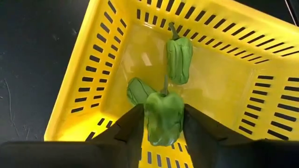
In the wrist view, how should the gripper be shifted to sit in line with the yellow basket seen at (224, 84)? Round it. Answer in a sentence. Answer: The offset is 2 in to the right and 0 in up.
